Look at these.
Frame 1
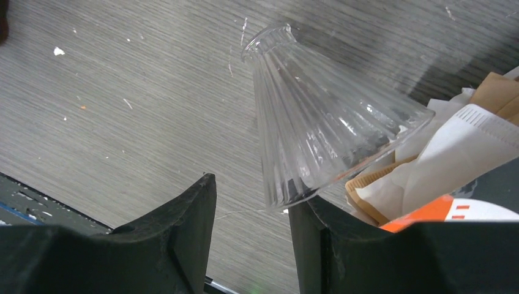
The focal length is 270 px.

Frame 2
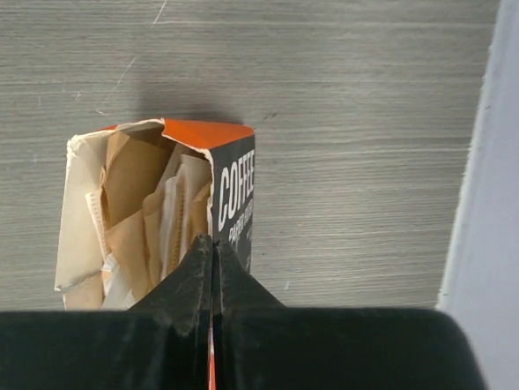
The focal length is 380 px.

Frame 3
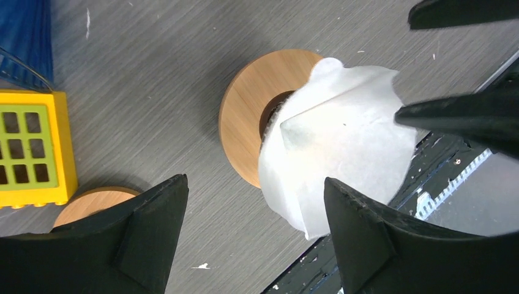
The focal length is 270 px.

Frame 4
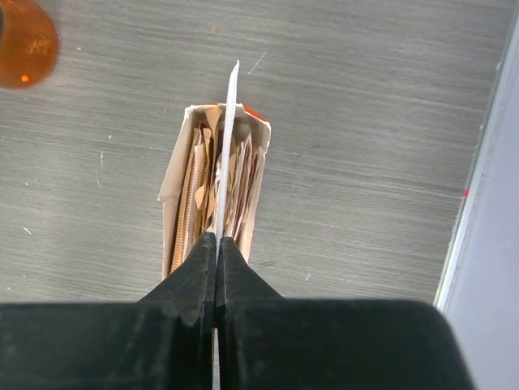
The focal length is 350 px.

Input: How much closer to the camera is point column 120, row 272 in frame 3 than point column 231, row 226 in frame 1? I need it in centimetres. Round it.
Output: 18 cm
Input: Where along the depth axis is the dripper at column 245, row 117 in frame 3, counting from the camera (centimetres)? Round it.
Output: around 21 cm
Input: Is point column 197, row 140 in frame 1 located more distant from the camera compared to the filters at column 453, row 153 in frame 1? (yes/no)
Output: yes
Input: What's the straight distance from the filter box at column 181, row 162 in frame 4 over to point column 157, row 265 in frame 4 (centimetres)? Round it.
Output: around 18 cm
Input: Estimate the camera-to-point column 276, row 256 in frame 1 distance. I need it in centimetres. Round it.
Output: around 26 cm
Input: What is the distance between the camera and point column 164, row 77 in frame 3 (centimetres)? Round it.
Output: around 27 cm
